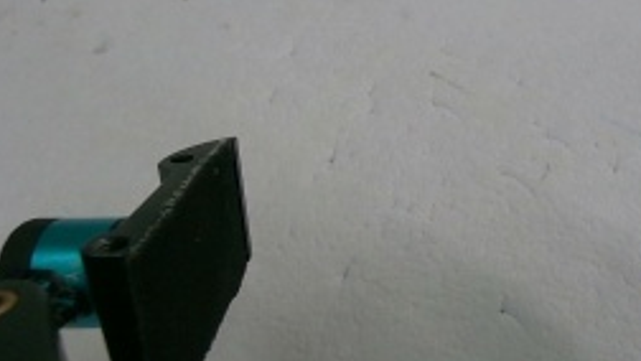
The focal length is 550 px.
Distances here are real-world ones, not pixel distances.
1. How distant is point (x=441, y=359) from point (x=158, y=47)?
about 123 mm
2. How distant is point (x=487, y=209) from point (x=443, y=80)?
about 46 mm
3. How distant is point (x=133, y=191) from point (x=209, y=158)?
about 56 mm
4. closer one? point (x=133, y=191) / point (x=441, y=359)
point (x=441, y=359)
